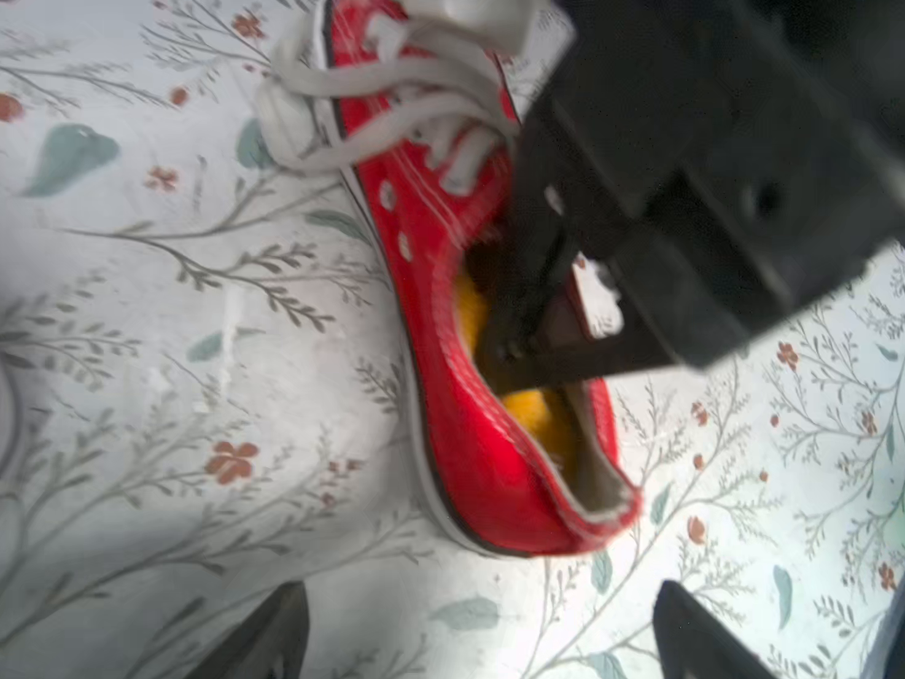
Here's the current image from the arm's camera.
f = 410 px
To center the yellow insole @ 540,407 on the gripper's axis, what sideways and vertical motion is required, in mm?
right: 20 millimetres; up: 20 millimetres

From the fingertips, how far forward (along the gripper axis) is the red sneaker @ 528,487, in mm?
roughly 19 millimetres

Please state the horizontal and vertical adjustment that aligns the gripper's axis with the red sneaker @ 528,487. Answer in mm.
right: 13 millimetres; up: 16 millimetres

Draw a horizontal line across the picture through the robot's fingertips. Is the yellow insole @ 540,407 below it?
no

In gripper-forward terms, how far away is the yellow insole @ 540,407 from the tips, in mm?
roughly 46 millimetres

